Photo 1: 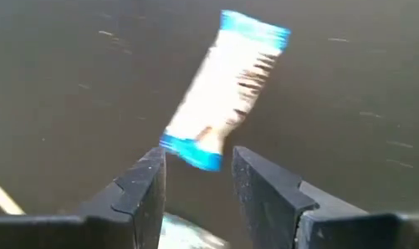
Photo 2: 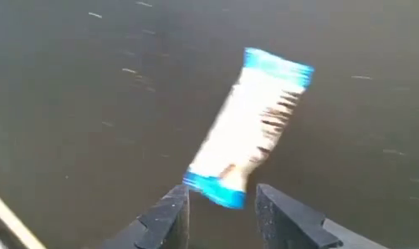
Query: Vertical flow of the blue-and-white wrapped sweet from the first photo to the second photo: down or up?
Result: Down
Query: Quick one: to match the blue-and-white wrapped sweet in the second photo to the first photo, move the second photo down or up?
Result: Up
